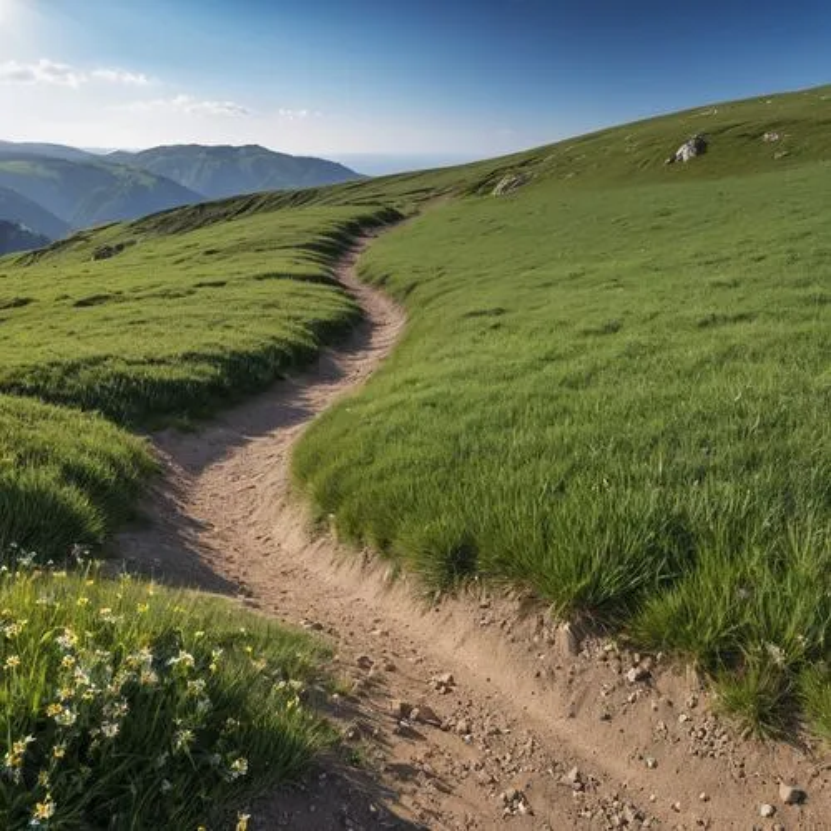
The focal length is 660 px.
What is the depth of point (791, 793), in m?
4.58
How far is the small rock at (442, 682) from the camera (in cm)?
625.8
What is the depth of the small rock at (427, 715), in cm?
567.2
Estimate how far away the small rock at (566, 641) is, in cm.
611.7
